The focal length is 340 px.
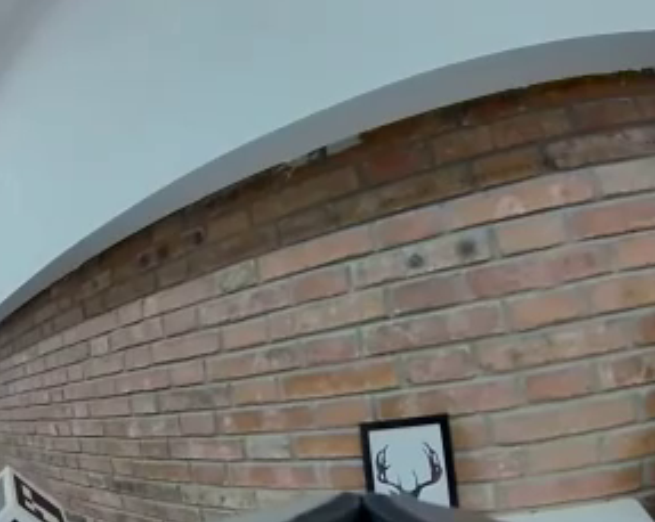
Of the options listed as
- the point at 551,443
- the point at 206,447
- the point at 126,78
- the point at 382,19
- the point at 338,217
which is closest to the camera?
the point at 551,443

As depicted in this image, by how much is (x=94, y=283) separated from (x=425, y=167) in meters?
0.950

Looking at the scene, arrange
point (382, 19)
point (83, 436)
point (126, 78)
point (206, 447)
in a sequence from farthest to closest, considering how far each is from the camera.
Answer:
point (83, 436) → point (126, 78) → point (206, 447) → point (382, 19)

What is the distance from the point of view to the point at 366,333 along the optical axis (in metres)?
0.576

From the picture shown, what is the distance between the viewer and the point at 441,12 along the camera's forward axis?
0.456 metres

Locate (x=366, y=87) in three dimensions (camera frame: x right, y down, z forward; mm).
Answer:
(52, -252, 484)

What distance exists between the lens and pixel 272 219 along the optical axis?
0.689 meters

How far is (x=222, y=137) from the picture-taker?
584 millimetres

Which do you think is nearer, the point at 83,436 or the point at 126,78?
the point at 126,78

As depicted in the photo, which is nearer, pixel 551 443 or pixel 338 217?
pixel 551 443

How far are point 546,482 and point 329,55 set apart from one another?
0.761 metres

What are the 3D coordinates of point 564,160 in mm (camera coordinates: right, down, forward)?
(374, -175, 481)

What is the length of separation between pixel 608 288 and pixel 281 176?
61.2 cm

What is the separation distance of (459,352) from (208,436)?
1.873ft

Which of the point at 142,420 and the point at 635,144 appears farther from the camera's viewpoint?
the point at 142,420

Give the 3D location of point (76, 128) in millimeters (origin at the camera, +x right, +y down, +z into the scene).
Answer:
(-684, -379, 843)

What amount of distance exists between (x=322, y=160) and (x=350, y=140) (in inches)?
2.52

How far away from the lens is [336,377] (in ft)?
1.925

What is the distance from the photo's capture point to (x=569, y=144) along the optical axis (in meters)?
0.480

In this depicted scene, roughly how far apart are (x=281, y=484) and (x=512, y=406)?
1.542 ft

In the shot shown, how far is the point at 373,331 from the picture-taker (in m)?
0.572

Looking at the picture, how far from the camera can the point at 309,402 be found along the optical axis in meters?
0.602

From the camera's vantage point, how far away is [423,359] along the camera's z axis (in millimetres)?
529
